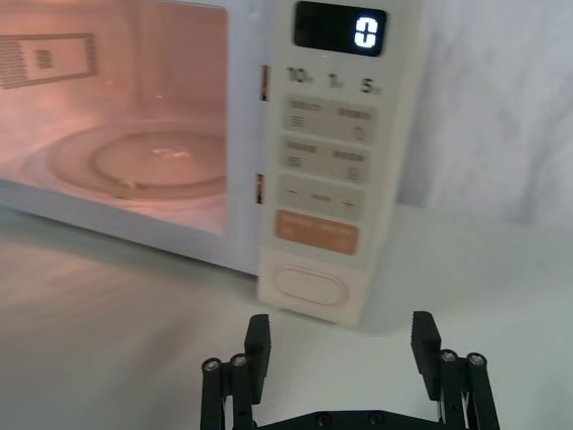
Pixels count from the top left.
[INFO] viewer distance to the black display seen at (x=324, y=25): 21.9 cm
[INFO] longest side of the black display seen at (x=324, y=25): 5.1 cm
